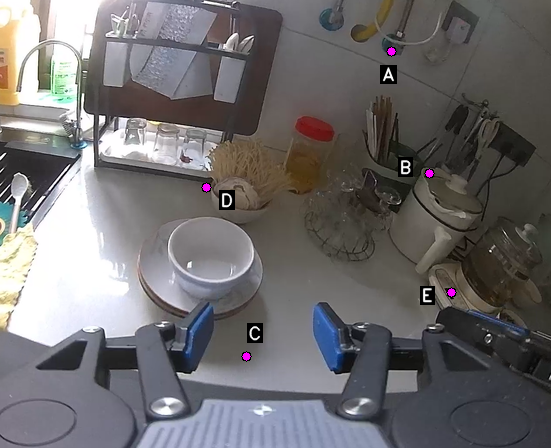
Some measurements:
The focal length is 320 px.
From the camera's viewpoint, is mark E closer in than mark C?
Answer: No
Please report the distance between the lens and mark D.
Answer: Estimated at 69.1 cm.
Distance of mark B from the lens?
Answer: It's 71.5 cm away.
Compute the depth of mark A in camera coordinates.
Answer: 65.3 cm.
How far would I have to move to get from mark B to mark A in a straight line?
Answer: I'd say 30.5 cm.
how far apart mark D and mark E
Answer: ~57.9 cm
